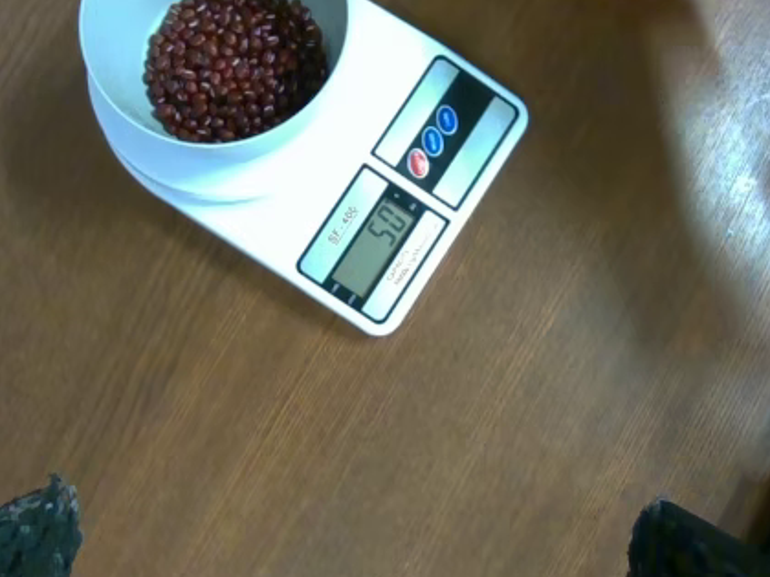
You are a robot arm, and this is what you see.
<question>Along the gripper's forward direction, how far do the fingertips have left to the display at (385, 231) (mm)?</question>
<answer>Approximately 233 mm.</answer>
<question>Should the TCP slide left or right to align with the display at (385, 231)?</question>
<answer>I'd say right.</answer>
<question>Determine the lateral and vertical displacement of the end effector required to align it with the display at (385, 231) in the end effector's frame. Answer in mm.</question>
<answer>You'd move 12 mm right and 26 mm down.</answer>
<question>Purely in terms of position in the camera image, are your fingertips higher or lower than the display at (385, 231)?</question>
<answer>The fingertips are lower in the camera image.</answer>
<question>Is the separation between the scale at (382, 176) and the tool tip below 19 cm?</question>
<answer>No</answer>
